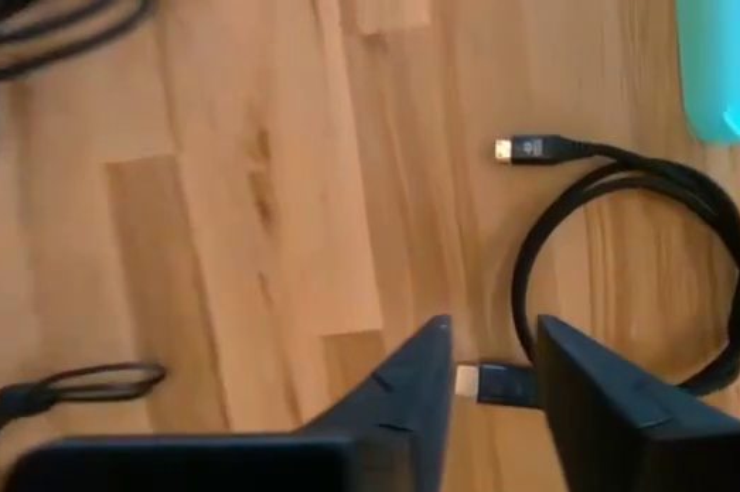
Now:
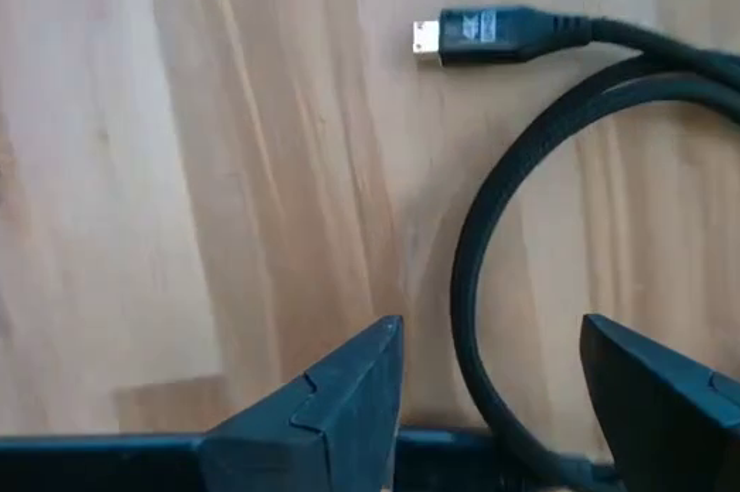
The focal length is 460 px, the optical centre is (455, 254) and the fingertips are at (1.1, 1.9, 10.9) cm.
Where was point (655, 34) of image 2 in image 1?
[627, 151]
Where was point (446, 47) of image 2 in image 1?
[514, 156]
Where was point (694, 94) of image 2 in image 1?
[648, 183]
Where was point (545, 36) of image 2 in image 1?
[567, 152]
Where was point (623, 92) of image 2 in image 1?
[609, 182]
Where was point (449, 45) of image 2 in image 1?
[516, 156]
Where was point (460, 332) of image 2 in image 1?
[517, 310]
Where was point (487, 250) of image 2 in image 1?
[532, 269]
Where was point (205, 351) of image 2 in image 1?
[373, 314]
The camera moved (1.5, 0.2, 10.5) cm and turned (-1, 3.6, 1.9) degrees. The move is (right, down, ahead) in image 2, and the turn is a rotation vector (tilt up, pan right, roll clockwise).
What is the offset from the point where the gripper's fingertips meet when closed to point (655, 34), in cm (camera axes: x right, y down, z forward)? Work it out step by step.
In image 1: (627, 151)
Lens distortion: small
With the camera's turn undone = (627, 151) rotated by (1, -3.6, -1.9) degrees = (592, 140)
Parallax in y = 140 - 34 = 106 px
Pixels from centre = 140 - 254 = -114 px
Depth = (focal length * move down - pixels from centre * move ahead) / parallax = (460 * 0.2 - (-114) * 10.5) / 106 = (92 - (-1197)) / 106 = 1289 / 106 = 12.2 cm
Right of the camera = (x - centre x) * depth / focal length = (655 - 455) * 12.2 / 460 = 5.3 cm
Down from the camera = (y - centre y) * depth / focal length = (34 - 254) * 12.2 / 460 = -5.8 cm
From the fingertips = (right, down, depth) - fingertips = (5.3, -5.8, 12.2) - (1.1, 1.9, 10.9) = (4.2, -7.7, 1.3) cm
Between the fingers? no
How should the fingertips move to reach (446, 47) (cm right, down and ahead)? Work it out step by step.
In image 1: (514, 156)
Lens distortion: small
With the camera's turn undone = (514, 156) rotated by (1, -3.6, -1.9) degrees = (482, 147)
Parallax in y = 147 - 47 = 100 px
Pixels from centre = 147 - 254 = -107 px
Depth = (focal length * move down - pixels from centre * move ahead) / parallax = (460 * 0.2 - (-107) * 10.5) / 100 = (92 - (-1123.5)) / 100 = 1215.5 / 100 = 12.2 cm
Right of the camera = (x - centre x) * depth / focal length = (446 - 455) * 12.2 / 460 = -0.2 cm
Down from the camera = (y - centre y) * depth / focal length = (47 - 254) * 12.2 / 460 = -5.5 cm
From the fingertips = (right, down, depth) - fingertips = (-0.2, -5.5, 12.2) - (1.1, 1.9, 10.9) = (-1.3, -7.4, 1.3) cm
Between the fingers? no
